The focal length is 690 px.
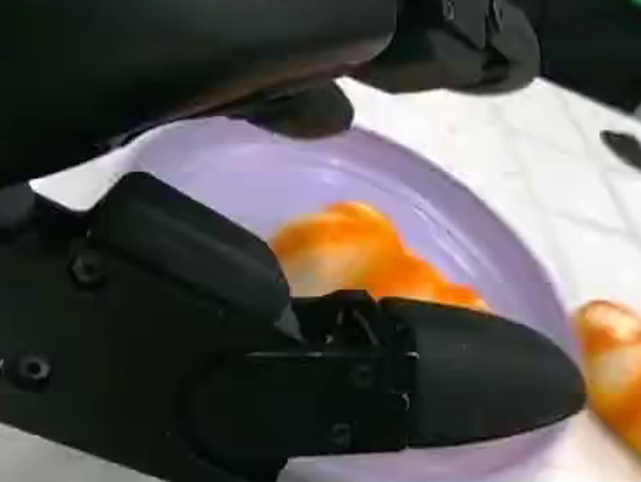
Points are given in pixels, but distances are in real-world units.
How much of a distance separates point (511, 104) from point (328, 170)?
0.821 ft

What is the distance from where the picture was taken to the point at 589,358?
0.30 meters

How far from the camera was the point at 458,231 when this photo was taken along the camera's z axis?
1.105 feet

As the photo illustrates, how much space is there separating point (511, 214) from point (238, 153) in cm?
17.6

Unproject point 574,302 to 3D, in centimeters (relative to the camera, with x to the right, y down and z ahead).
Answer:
(14.0, 3.4, 36.4)

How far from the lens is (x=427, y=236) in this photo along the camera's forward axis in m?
0.33

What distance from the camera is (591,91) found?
869 mm

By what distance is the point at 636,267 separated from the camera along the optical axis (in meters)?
0.42

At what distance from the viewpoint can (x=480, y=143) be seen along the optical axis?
0.46m

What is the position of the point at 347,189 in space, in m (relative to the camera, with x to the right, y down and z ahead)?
(0.014, -0.025, 0.337)

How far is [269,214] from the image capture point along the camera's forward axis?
0.31 meters

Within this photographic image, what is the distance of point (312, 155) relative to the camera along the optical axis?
1.122 ft

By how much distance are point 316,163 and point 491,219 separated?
91 mm

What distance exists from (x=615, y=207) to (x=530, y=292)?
20.5 centimetres

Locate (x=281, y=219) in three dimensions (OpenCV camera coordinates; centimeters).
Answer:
(-1.7, -1.0, 30.8)

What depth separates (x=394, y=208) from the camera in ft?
1.11
